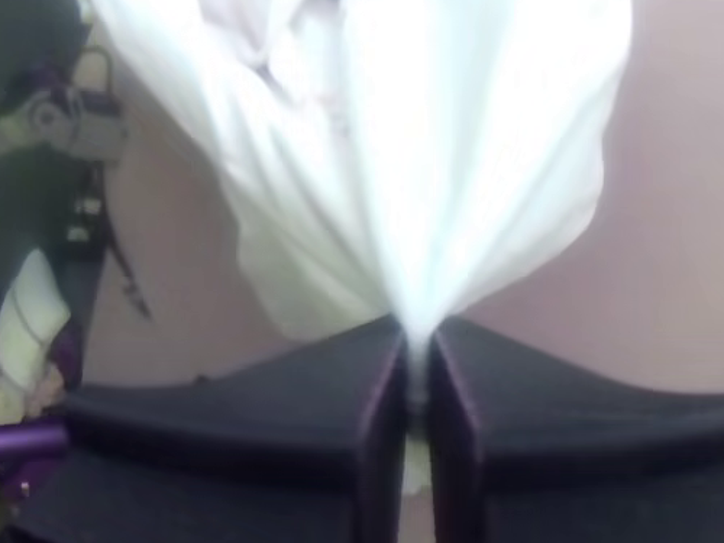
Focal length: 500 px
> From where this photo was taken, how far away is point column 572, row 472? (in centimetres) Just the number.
3.9
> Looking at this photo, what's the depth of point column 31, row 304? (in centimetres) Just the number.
177.8
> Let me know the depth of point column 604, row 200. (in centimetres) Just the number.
19.6
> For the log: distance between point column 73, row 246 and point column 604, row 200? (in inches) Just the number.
93.0
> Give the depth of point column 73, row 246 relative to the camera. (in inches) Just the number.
80.7
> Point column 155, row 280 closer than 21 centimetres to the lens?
nope
